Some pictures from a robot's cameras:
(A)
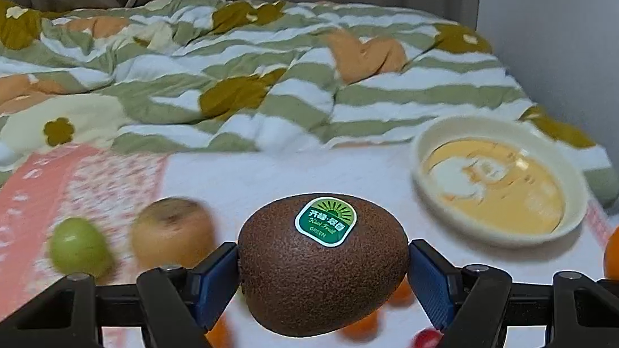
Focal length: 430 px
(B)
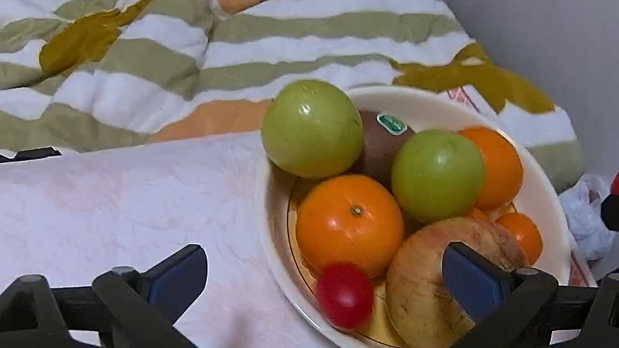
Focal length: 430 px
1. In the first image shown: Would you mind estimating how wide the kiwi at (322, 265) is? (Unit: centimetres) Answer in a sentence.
I'd say 5.6 centimeters.
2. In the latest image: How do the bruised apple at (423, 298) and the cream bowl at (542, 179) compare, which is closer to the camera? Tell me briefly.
The bruised apple, I think.
